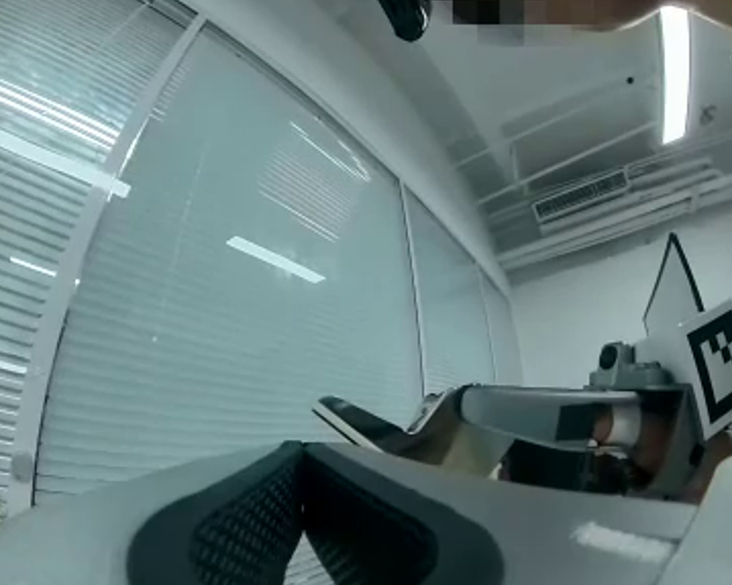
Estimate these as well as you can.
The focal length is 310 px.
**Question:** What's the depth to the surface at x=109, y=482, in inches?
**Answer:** 12.3 inches

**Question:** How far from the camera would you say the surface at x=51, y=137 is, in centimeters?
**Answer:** 33.2 centimeters

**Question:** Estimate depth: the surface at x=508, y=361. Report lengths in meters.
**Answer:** 2.341 meters

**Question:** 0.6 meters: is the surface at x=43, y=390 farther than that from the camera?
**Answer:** No

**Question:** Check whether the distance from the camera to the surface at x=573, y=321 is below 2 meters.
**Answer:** No

